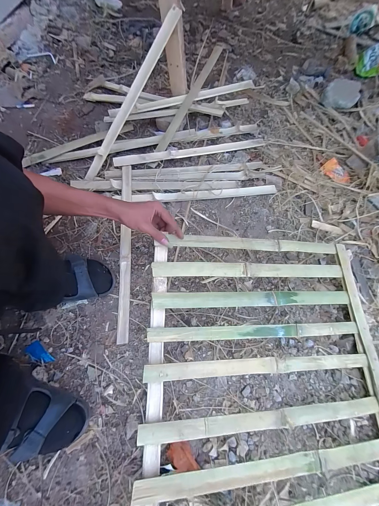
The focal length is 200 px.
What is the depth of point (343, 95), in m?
0.740
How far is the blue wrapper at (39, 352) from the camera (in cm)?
43.6
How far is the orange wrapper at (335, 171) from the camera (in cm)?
65.3
